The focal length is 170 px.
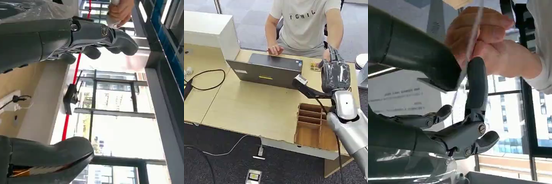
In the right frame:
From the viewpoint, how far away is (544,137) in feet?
10.103

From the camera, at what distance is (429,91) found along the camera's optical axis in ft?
11.165

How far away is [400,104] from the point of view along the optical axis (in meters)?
3.889

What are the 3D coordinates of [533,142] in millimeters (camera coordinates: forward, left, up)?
(3119, -1432, -985)

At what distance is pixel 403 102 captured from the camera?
12.552 ft

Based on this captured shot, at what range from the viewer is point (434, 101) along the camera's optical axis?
10.949 ft

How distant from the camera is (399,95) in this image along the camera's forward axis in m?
3.906

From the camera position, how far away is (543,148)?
3.071 meters

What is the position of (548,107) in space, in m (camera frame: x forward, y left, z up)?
(3.060, -1.687, -0.289)

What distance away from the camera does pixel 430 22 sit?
1359mm

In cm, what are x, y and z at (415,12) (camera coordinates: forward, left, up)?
(204.1, 53.9, 96.7)

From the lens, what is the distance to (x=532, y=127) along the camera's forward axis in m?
3.142
